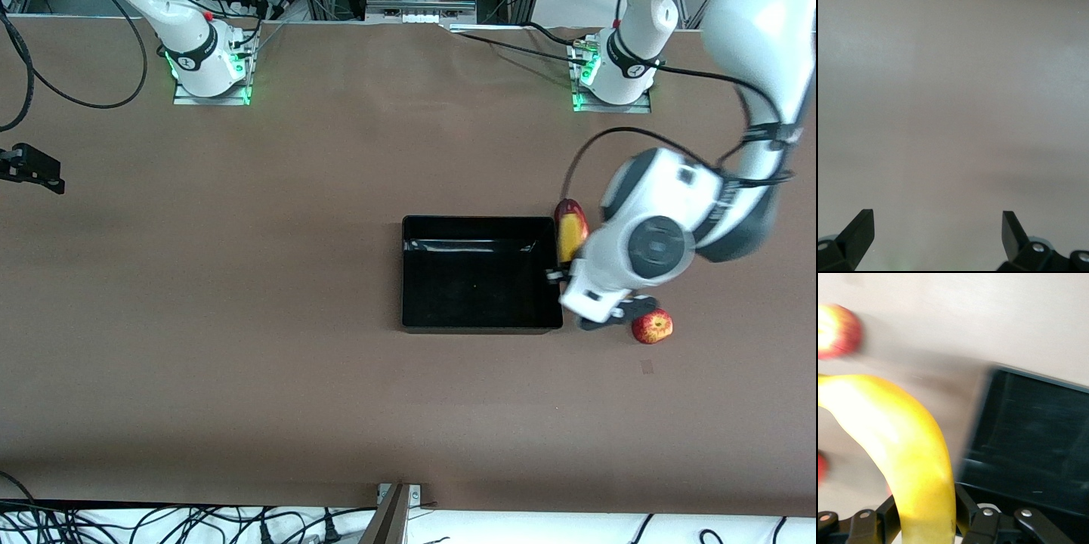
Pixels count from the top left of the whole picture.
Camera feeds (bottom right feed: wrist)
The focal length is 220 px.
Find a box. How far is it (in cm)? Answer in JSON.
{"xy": [1045, 437], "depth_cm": 34.4}
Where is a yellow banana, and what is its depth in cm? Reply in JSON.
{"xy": [893, 442], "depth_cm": 10.6}
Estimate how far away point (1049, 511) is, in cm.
38.7
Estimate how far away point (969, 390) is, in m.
0.333
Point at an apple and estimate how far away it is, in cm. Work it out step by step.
Pixel: (825, 331)
Opposite edges: (826, 305), (826, 358)
Apparent size = 358 - 305 = 53 px
Real size: about 6.7 cm
Depth = focal length * real size / apparent size = 220 * 6.7 / 53 = 27.8 cm
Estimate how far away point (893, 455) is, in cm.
10.8
